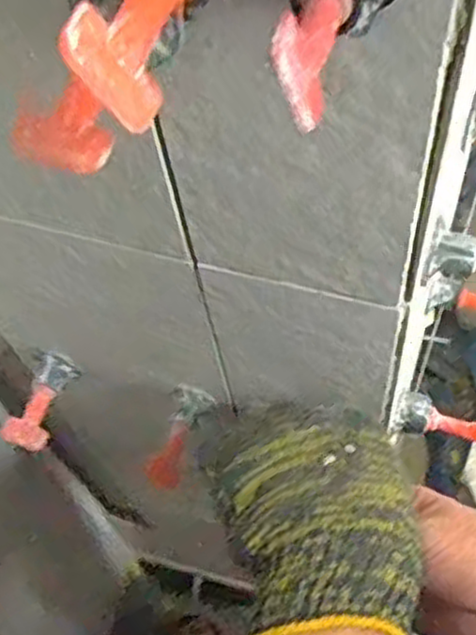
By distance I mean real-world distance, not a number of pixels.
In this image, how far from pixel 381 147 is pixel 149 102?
0.087m

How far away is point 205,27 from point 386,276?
115 mm

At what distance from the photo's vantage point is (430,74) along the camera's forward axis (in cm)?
21.2

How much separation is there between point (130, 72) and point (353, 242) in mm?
128

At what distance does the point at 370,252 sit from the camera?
0.285m

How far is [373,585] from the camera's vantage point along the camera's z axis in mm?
303

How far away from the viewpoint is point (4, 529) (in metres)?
0.662

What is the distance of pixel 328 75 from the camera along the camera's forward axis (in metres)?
0.226

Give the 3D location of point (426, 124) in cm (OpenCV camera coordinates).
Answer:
(5.6, -5.6, 22.7)

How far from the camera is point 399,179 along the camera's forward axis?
249 mm

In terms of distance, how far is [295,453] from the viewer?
0.339 metres

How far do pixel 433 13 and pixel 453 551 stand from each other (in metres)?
0.281

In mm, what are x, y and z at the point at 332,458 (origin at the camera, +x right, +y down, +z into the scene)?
(44, 66, 340)

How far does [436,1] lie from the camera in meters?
0.194

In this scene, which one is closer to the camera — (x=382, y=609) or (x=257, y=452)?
(x=382, y=609)

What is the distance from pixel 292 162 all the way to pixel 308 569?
16.6 cm

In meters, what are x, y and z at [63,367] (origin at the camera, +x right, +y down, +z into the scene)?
(-0.109, 0.033, 0.485)

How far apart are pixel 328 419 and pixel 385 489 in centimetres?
4.4

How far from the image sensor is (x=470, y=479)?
1024 millimetres
